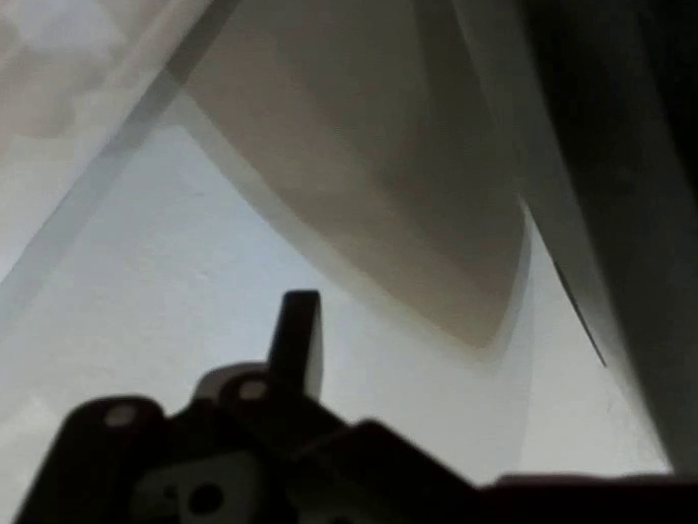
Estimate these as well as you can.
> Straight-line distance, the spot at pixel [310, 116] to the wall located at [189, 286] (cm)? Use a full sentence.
As the crow flies, the spot at pixel [310, 116] to the wall located at [189, 286] is 12.1 cm.
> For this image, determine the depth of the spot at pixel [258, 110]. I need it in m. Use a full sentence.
The camera is separated from the spot at pixel [258, 110] by 0.350 m.
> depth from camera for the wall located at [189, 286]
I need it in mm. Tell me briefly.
The wall located at [189, 286] sits 303 mm from the camera.
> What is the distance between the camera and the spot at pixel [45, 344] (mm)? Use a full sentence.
From the viewpoint of this photo, the spot at pixel [45, 344] is 257 mm away.
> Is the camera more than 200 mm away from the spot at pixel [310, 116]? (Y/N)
Y
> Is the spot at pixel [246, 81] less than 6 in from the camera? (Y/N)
N
